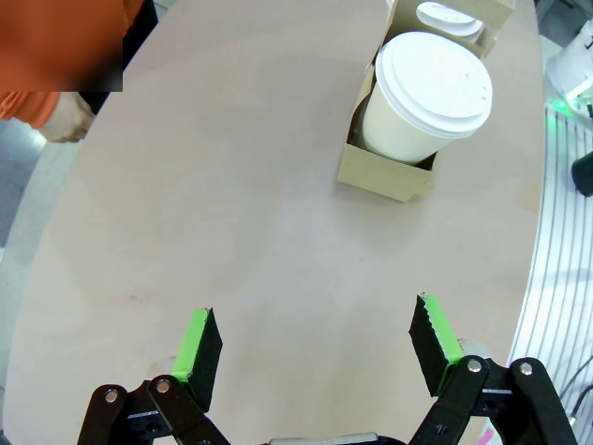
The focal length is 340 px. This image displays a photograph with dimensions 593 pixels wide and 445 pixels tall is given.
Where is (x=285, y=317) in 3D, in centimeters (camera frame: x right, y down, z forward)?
(-1.2, 9.9, 34.6)

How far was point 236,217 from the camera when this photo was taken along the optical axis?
1.226 ft

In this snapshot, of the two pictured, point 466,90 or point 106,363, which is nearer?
point 466,90

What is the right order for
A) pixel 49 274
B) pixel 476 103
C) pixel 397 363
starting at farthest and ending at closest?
pixel 49 274 > pixel 397 363 > pixel 476 103

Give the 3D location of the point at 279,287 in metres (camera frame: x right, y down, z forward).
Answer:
(-0.018, 0.068, 0.354)

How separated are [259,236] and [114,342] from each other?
0.216 meters

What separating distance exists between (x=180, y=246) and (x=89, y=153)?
20.1cm

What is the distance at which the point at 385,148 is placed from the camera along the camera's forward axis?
0.906 ft

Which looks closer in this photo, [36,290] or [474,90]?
[474,90]

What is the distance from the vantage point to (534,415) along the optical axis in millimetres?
64

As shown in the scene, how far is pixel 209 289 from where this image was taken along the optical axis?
356mm

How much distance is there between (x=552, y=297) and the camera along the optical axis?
0.468 meters

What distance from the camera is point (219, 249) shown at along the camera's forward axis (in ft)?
1.200

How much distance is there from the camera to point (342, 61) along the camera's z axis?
1.379ft

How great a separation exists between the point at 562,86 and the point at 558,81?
1.7 centimetres

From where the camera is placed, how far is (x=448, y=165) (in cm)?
38.1

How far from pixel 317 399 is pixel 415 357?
11.3 cm

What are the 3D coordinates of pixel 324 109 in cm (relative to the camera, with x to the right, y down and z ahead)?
(3.5, -14.0, 40.3)

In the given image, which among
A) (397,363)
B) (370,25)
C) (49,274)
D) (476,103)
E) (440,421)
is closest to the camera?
(440,421)

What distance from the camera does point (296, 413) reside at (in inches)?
12.61

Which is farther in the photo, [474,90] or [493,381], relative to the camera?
[474,90]

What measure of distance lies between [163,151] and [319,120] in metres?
0.198

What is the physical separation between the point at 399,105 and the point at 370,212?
17.4 cm
